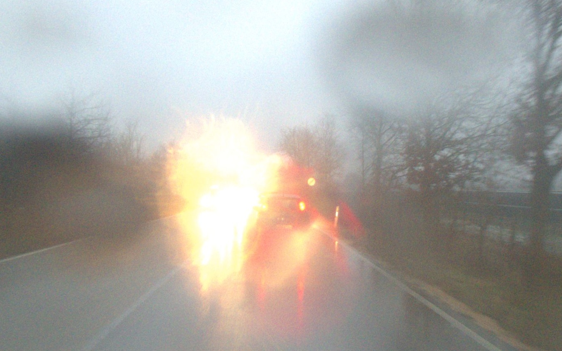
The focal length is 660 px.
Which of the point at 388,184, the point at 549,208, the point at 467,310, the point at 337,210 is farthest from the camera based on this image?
the point at 388,184

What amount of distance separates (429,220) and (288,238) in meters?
10.9

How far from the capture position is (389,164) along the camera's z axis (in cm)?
3668

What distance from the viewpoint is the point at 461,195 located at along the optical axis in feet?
87.9

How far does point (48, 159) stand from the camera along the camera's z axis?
30809 millimetres

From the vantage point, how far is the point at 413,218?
3350cm

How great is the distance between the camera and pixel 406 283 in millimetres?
11196

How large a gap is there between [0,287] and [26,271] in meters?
2.00

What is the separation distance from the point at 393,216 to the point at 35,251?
23.4 metres

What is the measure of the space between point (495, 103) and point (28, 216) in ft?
60.6

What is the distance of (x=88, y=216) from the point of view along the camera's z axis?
31.9m

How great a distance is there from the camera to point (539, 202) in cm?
1419

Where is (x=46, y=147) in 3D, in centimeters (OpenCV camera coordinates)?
(-1135, -129, 3206)

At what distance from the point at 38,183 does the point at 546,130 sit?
23002 millimetres

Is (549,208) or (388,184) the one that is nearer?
(549,208)

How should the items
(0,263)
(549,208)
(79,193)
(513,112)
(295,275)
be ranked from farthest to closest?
(79,193), (295,275), (513,112), (549,208), (0,263)

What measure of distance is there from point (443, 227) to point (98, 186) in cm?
2221

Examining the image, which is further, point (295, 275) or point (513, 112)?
point (295, 275)

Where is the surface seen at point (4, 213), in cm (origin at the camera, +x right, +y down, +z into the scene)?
(-976, 128, 2342)

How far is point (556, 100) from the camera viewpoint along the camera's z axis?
13785 millimetres

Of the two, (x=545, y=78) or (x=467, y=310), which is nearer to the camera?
(x=467, y=310)

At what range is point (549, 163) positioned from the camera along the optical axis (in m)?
14.1

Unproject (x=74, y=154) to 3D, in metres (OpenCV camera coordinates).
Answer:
(-11.17, -1.07, 35.94)
